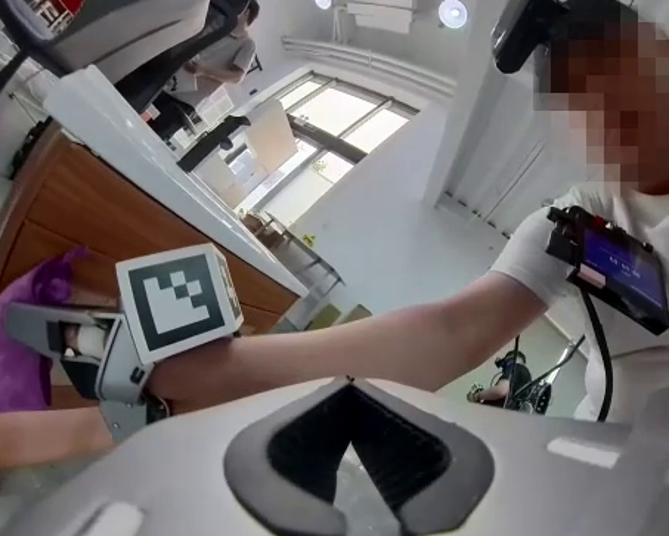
[request] Tell me which of pixel [462, 176] and pixel [369, 136] sits nearer to the lens.
[reply] I'd say pixel [462, 176].
[request] Camera-to-pixel [408, 284] range?
[reply] It's roughly 2.79 m from the lens.
[request] Tell me the distance between the camera and pixel [361, 226].
[reply] Looks like 3.14 m.
[request] Give me the depth of pixel [465, 222].
[reply] Approximately 2.87 m.
[request] distance camera pixel [545, 352]
[reply] 2.30 m from the camera.
[request] Not the pixel distance, the real one: how far is pixel [361, 226] from pixel [408, 284]?
[reply] 1.05 m or so.
[request] i need the depth for pixel [545, 363]
[reply] Roughly 2.25 m.
